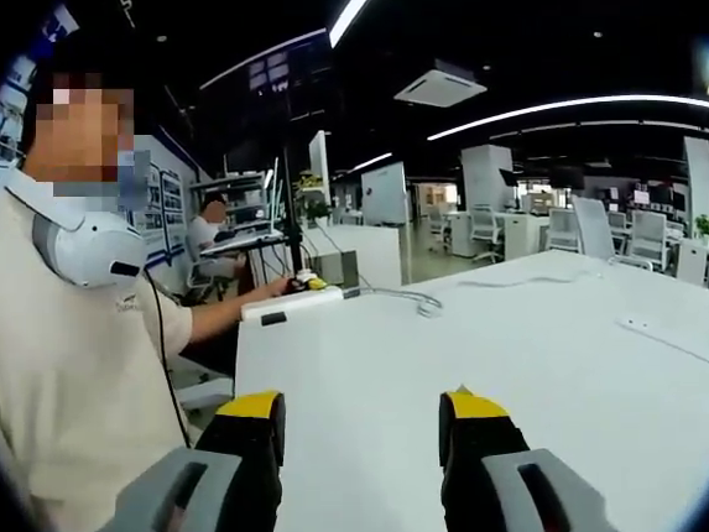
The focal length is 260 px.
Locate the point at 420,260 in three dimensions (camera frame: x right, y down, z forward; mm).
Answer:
(1112, -99, 4340)

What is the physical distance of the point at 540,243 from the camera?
3.117 metres

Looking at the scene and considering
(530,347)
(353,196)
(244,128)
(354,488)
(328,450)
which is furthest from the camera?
(353,196)

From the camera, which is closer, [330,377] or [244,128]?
[330,377]

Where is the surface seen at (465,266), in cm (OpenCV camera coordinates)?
(166.9, -0.1, 367.1)

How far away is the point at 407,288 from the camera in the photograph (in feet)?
1.979

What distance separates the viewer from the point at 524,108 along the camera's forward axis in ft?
9.804

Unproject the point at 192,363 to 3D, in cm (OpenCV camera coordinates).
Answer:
(-90.4, 52.6, 117.0)

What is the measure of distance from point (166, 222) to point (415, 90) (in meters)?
3.657

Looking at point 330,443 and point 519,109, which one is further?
point 519,109

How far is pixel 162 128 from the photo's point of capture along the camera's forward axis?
2.481m

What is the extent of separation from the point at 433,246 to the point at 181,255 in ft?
15.238

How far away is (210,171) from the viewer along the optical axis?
5458mm

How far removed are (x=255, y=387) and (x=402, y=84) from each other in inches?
139.74

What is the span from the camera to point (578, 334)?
0.942 feet

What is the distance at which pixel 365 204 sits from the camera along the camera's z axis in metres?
3.148

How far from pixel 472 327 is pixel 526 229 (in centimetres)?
340.6

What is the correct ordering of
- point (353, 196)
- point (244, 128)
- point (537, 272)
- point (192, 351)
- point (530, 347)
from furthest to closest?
point (353, 196), point (192, 351), point (244, 128), point (537, 272), point (530, 347)

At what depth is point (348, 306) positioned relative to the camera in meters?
0.530

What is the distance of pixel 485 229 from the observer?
3.648 metres

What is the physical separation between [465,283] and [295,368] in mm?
453

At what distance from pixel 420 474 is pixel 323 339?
27.2cm
